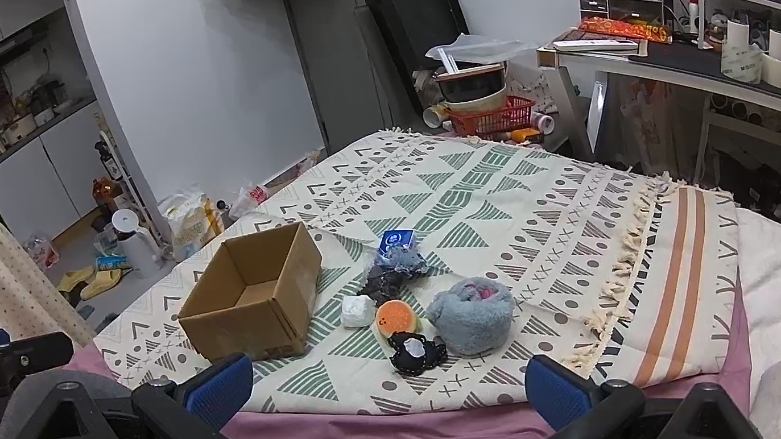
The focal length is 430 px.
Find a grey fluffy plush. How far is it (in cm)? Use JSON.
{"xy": [475, 324], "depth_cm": 45.3}
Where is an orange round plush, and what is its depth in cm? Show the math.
Pixel: (396, 317)
Edge pixels: (376, 322), (414, 313)
Span in pixels = √((414 - 376)² + (322 - 313)²) = 39 px
Real span ≈ 4.8 cm
Depth = focal length × real span / span in pixels = 430 × 4.8 / 39 = 52.9 cm
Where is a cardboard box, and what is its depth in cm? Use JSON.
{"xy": [238, 309], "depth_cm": 49.6}
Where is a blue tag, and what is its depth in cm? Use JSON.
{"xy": [405, 240], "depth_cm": 62.8}
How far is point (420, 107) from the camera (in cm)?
116.3
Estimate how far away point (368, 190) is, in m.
0.868
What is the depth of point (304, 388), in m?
0.477
